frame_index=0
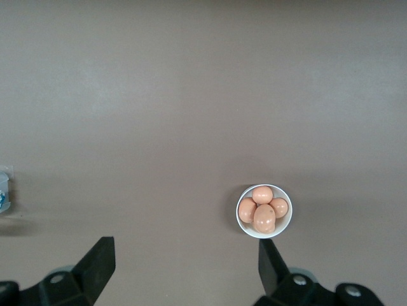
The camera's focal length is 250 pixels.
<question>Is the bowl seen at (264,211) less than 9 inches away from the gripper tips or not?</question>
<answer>no</answer>
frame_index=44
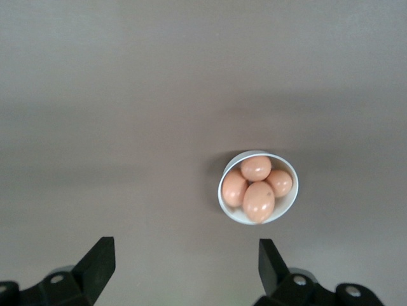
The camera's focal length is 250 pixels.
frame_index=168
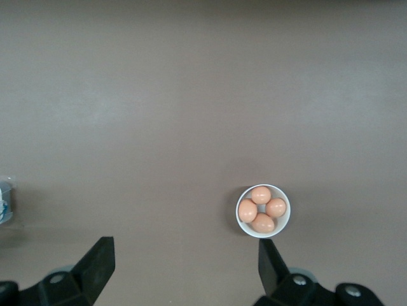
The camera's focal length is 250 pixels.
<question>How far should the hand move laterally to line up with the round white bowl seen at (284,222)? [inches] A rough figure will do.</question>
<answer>7 inches to the right</answer>
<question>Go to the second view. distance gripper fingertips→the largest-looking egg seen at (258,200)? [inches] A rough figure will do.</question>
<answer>about 7 inches</answer>
